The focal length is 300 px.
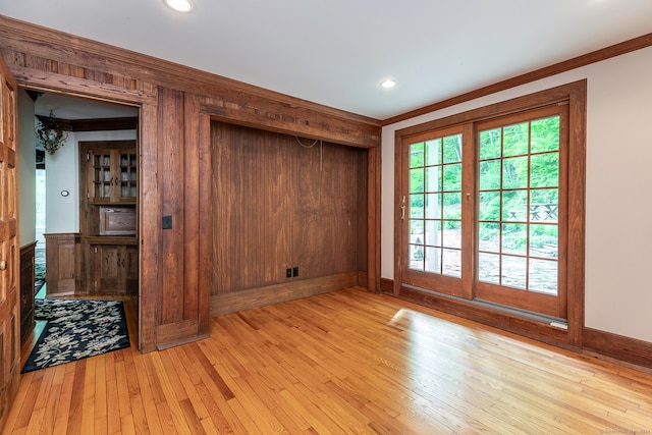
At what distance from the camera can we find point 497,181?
3297mm

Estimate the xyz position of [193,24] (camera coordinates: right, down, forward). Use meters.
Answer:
(-0.93, -1.35, 2.11)

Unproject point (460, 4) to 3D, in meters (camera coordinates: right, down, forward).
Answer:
(0.86, -1.36, 1.91)

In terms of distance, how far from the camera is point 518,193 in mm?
3129

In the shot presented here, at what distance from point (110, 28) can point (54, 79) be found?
58cm

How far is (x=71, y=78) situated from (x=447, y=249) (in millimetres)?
4010

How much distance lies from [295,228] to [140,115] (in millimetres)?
2231

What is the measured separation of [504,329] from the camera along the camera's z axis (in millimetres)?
3086

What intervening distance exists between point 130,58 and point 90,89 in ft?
1.34

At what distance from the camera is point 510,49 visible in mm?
2463

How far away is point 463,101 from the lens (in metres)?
3.44

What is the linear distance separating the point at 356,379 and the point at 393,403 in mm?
349

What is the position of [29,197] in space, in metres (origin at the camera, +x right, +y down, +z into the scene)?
(-3.01, -0.21, 3.03)

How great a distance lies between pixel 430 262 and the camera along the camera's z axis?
12.9ft

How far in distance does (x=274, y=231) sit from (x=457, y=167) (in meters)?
2.43

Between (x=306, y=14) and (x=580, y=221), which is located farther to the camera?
(x=580, y=221)

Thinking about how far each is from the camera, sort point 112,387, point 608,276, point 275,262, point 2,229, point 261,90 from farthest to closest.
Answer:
point 275,262 > point 261,90 > point 608,276 > point 112,387 > point 2,229

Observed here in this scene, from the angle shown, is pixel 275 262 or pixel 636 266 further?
pixel 275 262

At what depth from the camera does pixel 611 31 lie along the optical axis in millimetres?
2217

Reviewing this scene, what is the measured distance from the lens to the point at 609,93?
2.48 metres

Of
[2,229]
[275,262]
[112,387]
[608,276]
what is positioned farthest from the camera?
[275,262]

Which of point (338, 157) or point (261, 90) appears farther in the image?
point (338, 157)

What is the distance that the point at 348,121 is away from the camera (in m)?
4.07
